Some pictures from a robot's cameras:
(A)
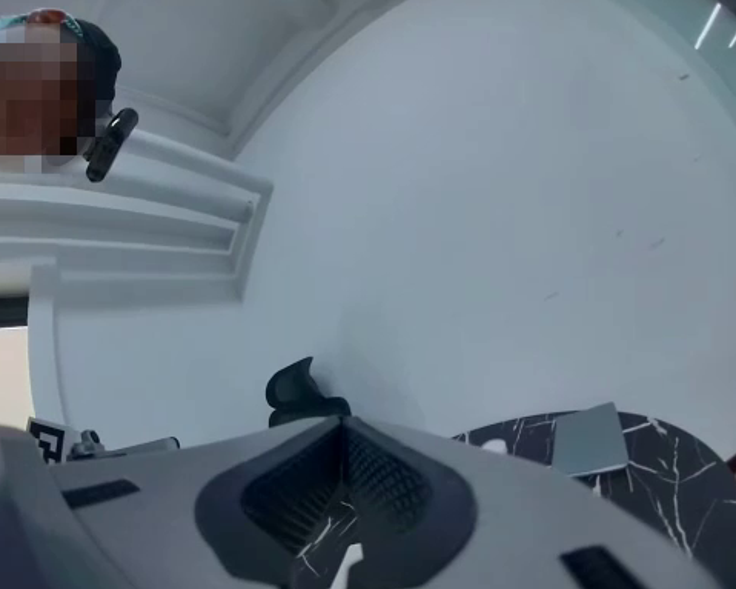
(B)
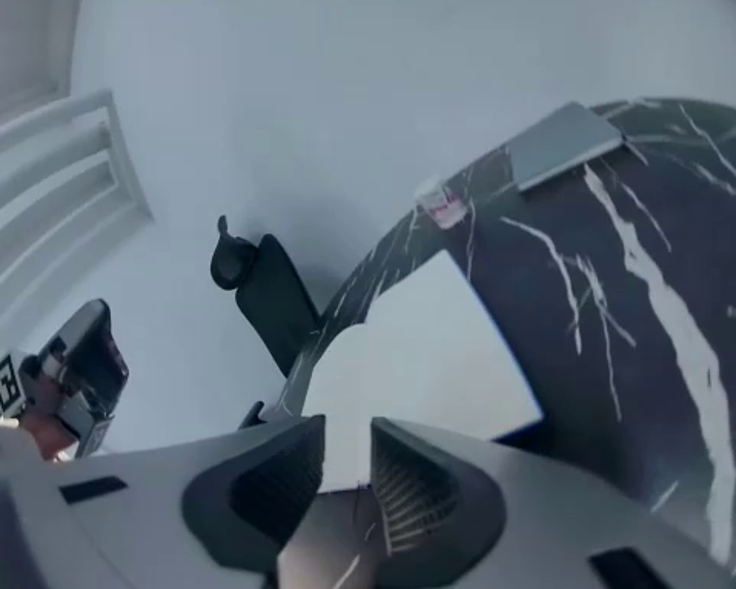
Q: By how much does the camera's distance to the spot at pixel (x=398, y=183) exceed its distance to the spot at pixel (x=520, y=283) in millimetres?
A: 403 millimeters
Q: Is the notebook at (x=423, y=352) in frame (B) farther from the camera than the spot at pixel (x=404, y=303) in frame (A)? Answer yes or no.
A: No
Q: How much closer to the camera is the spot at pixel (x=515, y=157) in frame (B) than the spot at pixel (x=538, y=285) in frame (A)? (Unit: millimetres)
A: 293 millimeters
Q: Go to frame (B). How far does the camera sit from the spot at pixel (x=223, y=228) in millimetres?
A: 621 millimeters
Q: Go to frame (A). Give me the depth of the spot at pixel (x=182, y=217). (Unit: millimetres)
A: 995 millimeters
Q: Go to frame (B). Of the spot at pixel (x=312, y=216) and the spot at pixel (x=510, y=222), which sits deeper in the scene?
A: The spot at pixel (x=312, y=216)
